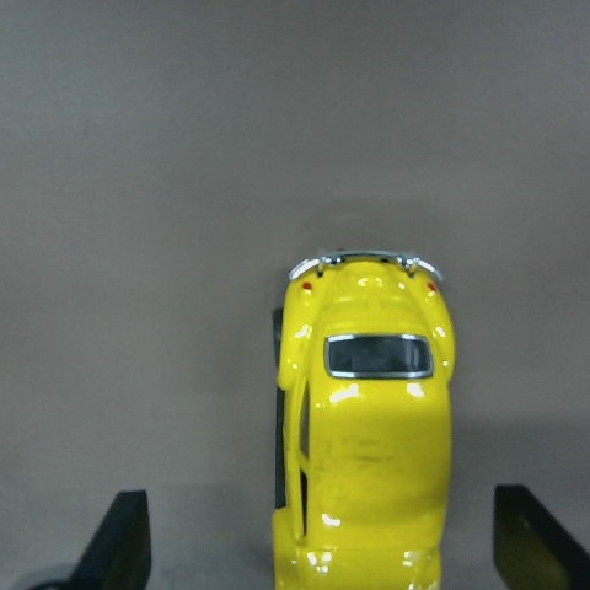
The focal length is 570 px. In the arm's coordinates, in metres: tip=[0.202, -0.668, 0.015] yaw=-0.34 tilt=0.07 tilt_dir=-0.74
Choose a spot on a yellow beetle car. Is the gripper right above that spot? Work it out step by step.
Yellow beetle car: at (371, 429)
Spot straight below the gripper: (317, 500)
Gap right in the image: about 0.011 m
Gap up in the image: about 0.027 m
Image right, in the arm's axes = (cos(yaw), sin(yaw)) = (cos(-0.34), sin(-0.34)) = (0.943, -0.333)
Image up, in the arm's axes = (-sin(yaw), cos(yaw)) = (0.333, 0.943)
Move = gap right * image right + gap up * image up = 0.011 * (0.943, -0.333) + 0.027 * (0.333, 0.943) = (0.019, 0.022) m
Target = tip + move = (0.202, -0.668) + (0.019, 0.022) = (0.221, -0.646) m
Length of the move = sqrt(0.019^2 + 0.022^2) = 0.029 m
Lined up (within 0.02 m)? 0.029 >= 0.02, so no
